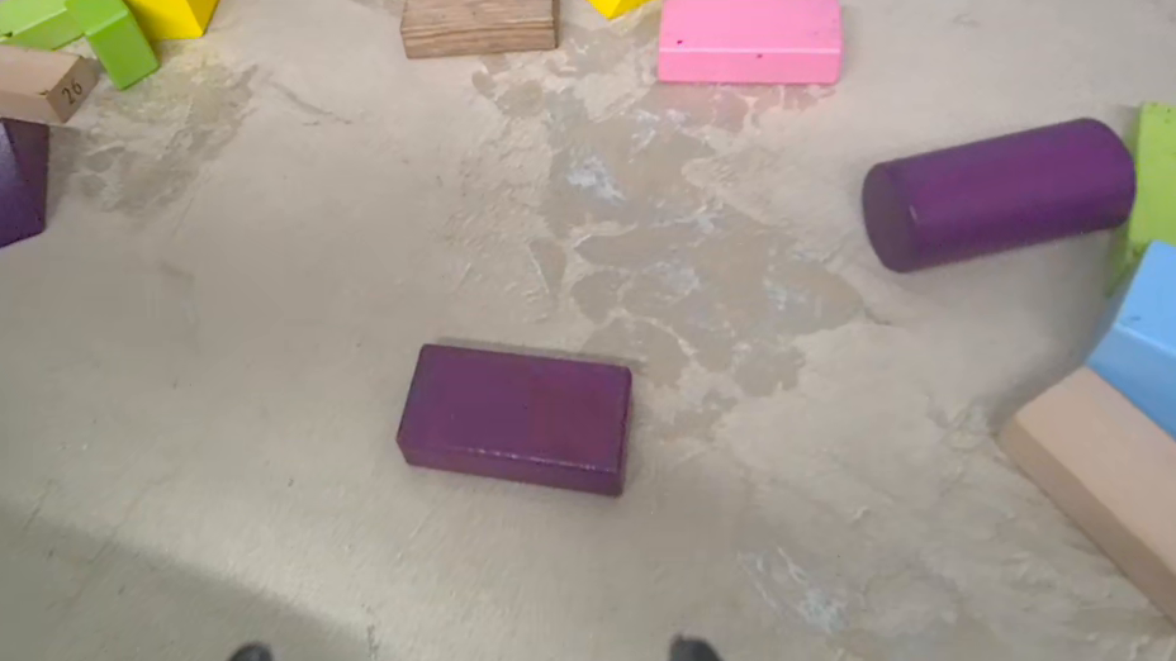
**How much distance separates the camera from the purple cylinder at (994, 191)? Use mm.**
229 mm.

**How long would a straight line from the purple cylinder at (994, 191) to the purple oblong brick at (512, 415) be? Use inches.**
5.5 in.

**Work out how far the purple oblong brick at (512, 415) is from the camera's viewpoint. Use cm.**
22.6 cm.

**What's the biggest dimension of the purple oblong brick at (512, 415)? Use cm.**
6.0 cm.

